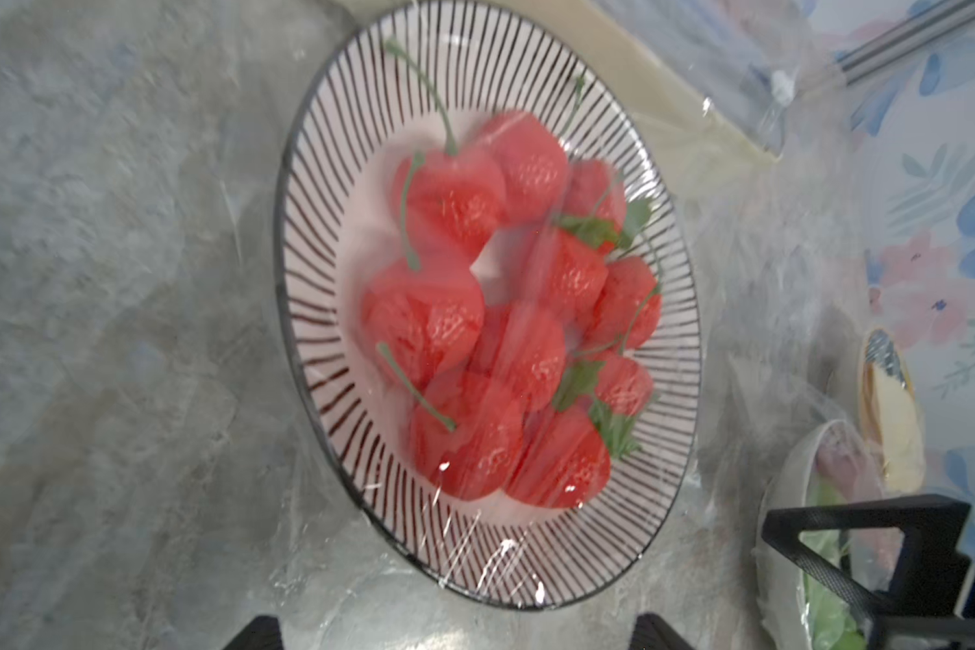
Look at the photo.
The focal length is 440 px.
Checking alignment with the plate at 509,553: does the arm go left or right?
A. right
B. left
A.
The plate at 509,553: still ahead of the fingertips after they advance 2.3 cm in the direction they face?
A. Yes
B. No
A.
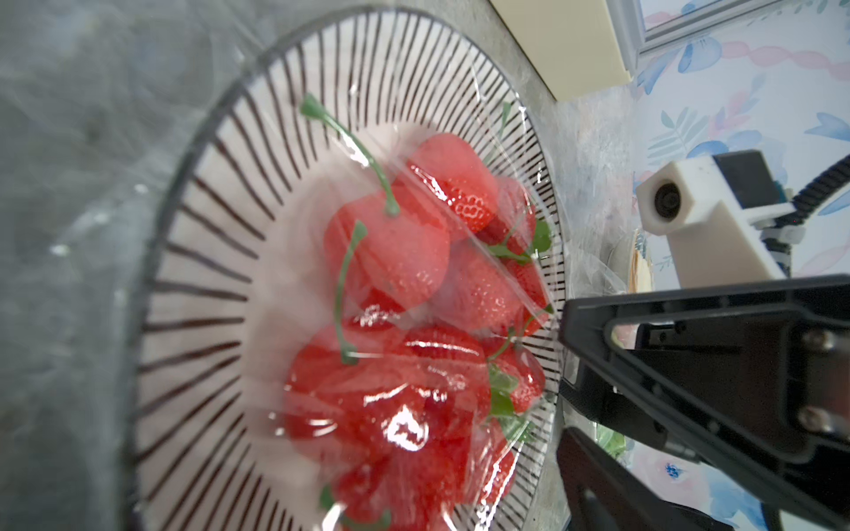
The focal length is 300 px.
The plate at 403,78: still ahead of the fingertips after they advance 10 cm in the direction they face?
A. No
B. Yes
A.
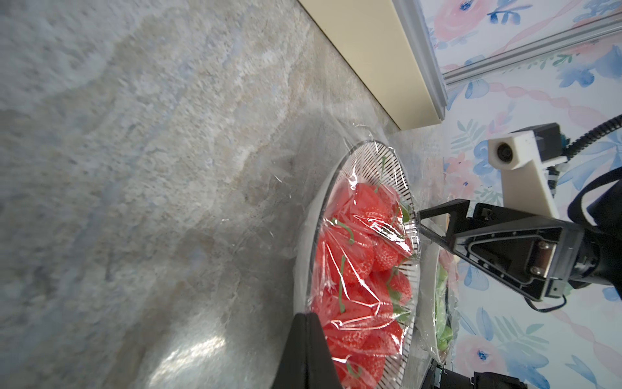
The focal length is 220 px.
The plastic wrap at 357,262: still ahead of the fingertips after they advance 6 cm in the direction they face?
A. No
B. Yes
A.
